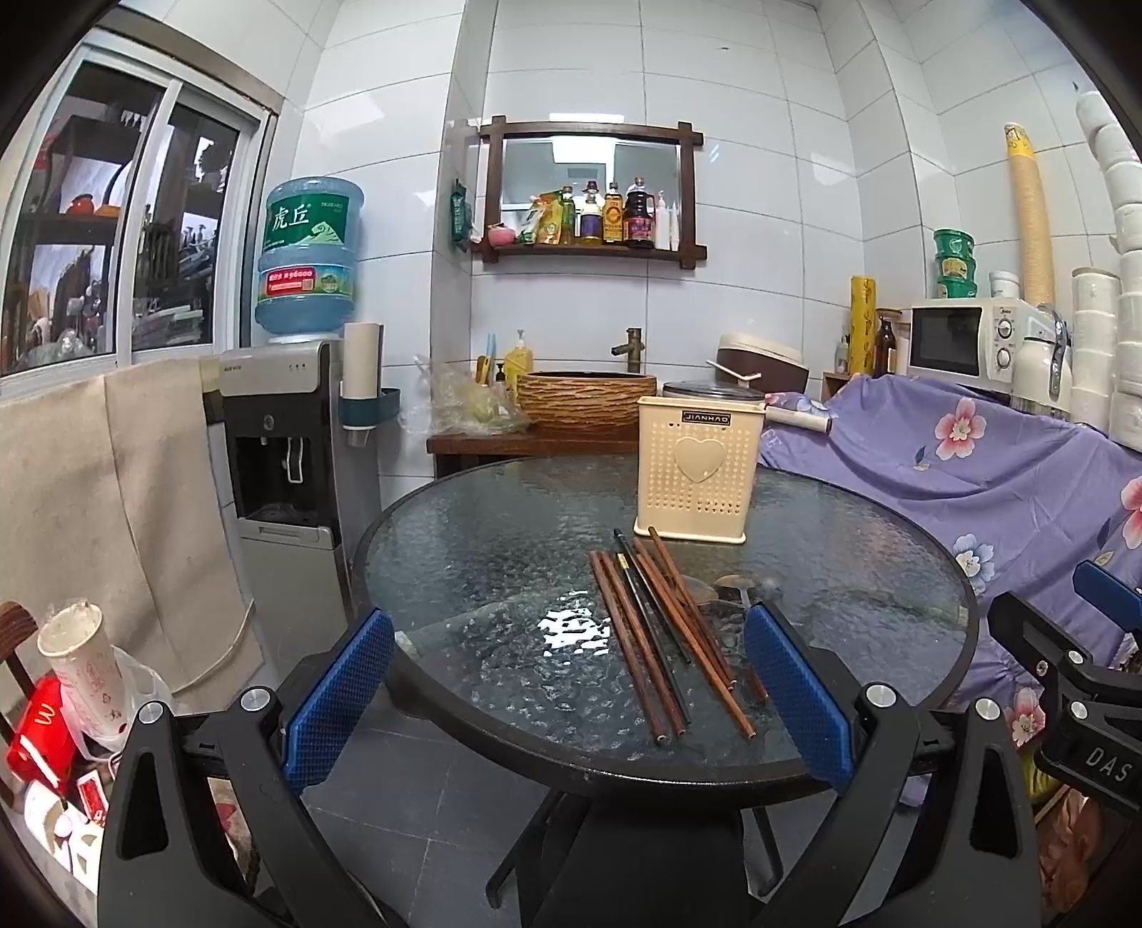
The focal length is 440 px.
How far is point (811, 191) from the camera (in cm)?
120.2
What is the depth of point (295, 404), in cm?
79.0
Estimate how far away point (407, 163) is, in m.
0.884
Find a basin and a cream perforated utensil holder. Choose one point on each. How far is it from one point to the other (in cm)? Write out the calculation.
Basin: at (579, 399), depth ≈ 103.9 cm
Cream perforated utensil holder: at (696, 467), depth ≈ 46.6 cm
Gap in the image plane ≈ 21.5 cm
Depth gap = 103.9 - 46.6 = 57.3 cm
Straight-line distance = √(gap in the image plane² + depth gap²) = √(21.5² + 57.3²) = 61.2 cm
